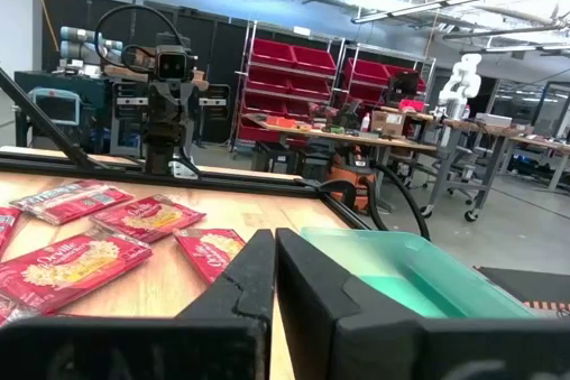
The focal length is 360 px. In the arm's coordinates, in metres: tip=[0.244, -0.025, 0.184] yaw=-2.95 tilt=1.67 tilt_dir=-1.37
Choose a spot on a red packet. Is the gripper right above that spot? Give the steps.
Red packet: at (213, 246)
Spot straight below the gripper: below the picture
Gap right in the picture: about -0.015 m
Gap up in the picture: about 0.354 m
Picture right, in the arm's axes = (cos(yaw), sin(yaw)) = (cos(-2.95), sin(-2.95)) = (-0.982, -0.190)
Picture up, in the arm's axes = (-sin(yaw), cos(yaw)) = (0.190, -0.982)
Move = gap right * picture right + gap up * picture up = -0.015 * (-0.982, -0.190) + 0.354 * (0.190, -0.982) = (0.082, -0.345) m
Target = tip + move = (0.244, -0.025) + (0.082, -0.345) = (0.326, -0.370) m
Distance to move = sqrt(0.082^2 + (-0.345)^2) = 0.355 m
Lined up (within 0.02 m)? 0.355 >= 0.02, so no
